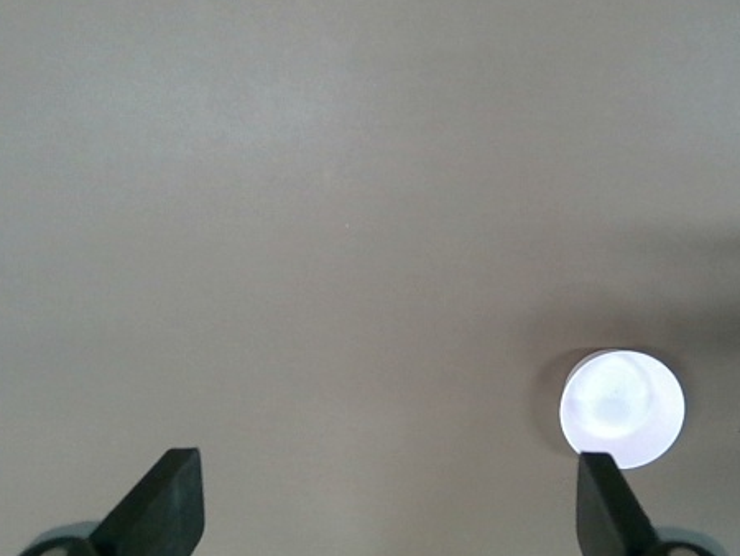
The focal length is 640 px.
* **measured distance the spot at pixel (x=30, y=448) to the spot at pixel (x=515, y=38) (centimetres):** 66.7
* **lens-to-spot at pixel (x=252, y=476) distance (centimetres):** 70.6
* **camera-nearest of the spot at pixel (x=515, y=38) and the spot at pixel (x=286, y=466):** spot at pixel (x=515, y=38)
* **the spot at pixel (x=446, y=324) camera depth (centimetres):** 64.7
